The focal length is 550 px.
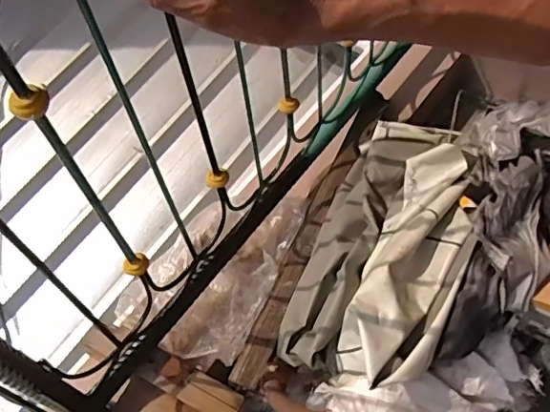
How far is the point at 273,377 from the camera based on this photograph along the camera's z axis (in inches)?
38.81

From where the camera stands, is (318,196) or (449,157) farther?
(318,196)

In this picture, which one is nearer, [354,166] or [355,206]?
[355,206]

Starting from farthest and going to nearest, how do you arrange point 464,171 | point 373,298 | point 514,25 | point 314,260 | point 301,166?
1. point 301,166
2. point 314,260
3. point 464,171
4. point 373,298
5. point 514,25

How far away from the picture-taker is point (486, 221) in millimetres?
858

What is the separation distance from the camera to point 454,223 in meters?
0.936

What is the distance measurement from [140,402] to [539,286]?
2.350ft

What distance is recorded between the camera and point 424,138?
3.624ft

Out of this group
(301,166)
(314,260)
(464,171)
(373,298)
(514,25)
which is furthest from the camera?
(301,166)

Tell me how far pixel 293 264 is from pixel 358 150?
321 mm

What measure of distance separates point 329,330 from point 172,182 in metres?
0.945

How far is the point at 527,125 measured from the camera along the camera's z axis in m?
1.014

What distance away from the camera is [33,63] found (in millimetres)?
2063

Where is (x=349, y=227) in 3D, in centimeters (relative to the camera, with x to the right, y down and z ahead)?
(14.5, 4.2, 107.1)

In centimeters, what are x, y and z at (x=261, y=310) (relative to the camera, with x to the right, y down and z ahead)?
(-2.8, 21.0, 109.7)

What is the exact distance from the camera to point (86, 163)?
5.994 feet

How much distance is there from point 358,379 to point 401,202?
33.8cm

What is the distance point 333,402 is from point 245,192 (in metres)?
0.506

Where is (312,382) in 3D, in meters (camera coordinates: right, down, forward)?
(0.076, 0.357, 1.102)

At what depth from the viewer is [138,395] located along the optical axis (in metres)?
1.025

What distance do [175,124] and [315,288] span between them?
3.415 ft

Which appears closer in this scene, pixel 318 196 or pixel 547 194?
pixel 547 194

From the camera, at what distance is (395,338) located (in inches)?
32.31
